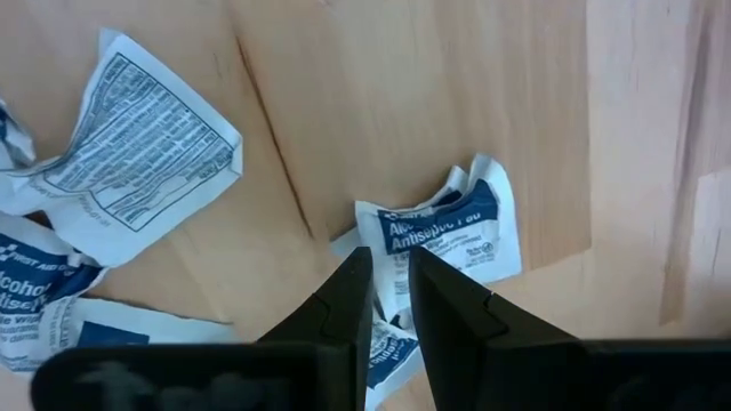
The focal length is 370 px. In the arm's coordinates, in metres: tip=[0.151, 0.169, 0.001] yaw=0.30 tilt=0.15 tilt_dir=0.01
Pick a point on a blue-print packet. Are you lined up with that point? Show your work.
Blue-print packet: at (440, 233)
Spot straight below the gripper: (396, 254)
Offset right in the picture ≈ 0.014 m
Offset up in the picture ≈ 0.005 m
Picture right, in the arm's axes = (cos(yaw), sin(yaw)) = (cos(0.30), sin(0.30)) = (0.955, 0.296)
Picture up, in the arm's axes = (-sin(yaw), cos(yaw)) = (-0.296, 0.955)
Move = offset right · picture right + offset up · picture up = 0.014 · (0.955, 0.296) + 0.005 · (-0.296, 0.955) = (0.012, 0.009) m
New position = tip + move = (0.151, 0.169) + (0.012, 0.009) = (0.163, 0.178) m
Length of the move = √(0.012² + 0.009²) = 0.015 m
Lined up (within 0.02 m)? 0.015 < 0.02, so yes
